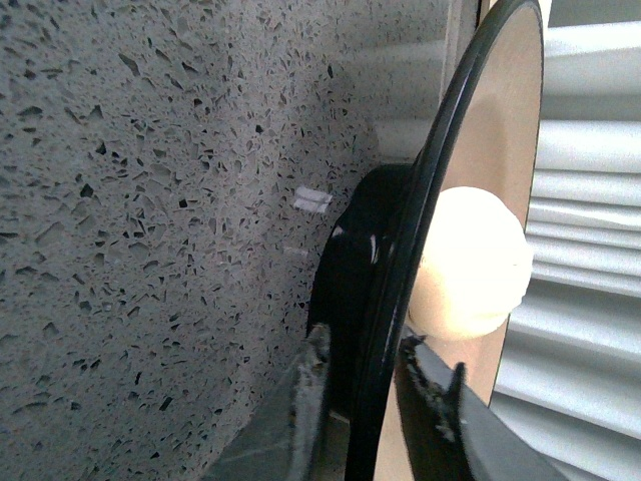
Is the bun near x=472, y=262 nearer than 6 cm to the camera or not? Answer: No
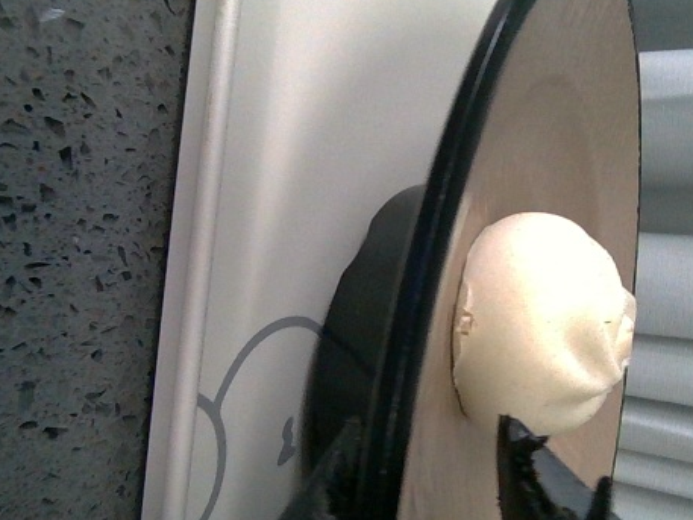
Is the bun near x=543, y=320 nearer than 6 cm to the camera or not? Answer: No
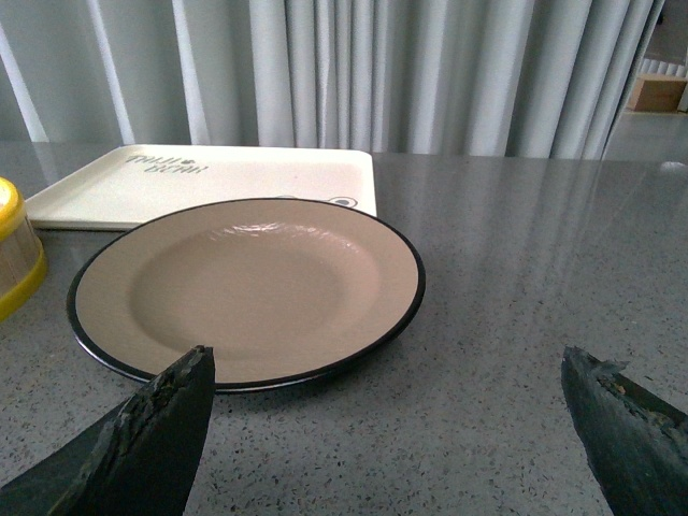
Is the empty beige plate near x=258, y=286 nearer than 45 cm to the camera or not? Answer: Yes
